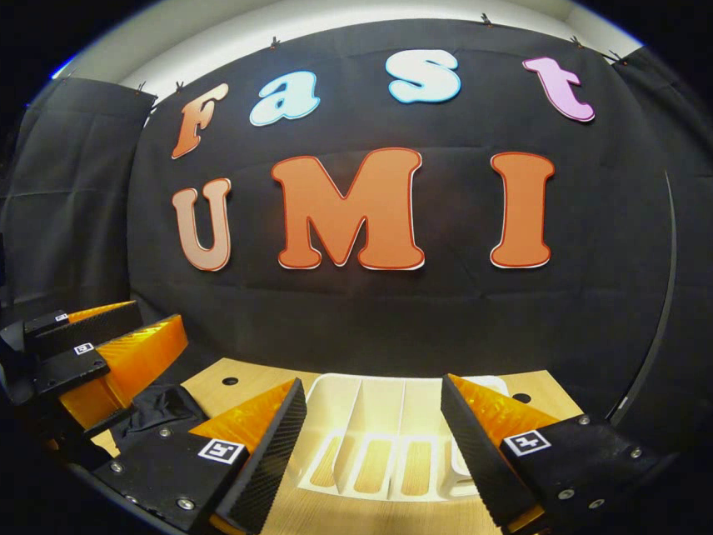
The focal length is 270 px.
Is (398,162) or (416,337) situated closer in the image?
(398,162)

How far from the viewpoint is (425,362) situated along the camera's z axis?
682 millimetres

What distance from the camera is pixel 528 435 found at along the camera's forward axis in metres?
0.066

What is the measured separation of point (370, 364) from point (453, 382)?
2.084ft

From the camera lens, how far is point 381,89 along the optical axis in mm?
526

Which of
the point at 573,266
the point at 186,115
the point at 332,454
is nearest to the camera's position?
the point at 332,454

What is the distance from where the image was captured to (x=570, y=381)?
0.587m

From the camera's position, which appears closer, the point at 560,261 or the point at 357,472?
the point at 357,472

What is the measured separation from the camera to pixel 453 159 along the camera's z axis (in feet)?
1.735

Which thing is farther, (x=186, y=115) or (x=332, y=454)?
(x=186, y=115)

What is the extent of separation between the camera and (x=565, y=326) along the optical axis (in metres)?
0.559

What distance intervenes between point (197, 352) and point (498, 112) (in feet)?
4.387

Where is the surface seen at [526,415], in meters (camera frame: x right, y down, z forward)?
(0.077, 0.076, 0.086)

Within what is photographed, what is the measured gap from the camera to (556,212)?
497 millimetres

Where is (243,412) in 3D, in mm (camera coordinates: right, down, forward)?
(-57, 81, 107)

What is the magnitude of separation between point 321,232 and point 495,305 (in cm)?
47.6

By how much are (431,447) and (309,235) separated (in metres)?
0.618

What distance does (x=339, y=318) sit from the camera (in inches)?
27.59

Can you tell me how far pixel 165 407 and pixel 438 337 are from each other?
2.365ft

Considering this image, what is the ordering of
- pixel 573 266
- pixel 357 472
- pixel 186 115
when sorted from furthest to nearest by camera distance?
pixel 186 115, pixel 573 266, pixel 357 472

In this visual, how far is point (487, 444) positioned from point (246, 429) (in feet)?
0.333

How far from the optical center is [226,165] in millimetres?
668

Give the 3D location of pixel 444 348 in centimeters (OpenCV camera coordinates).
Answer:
(23.3, 24.4, 65.7)
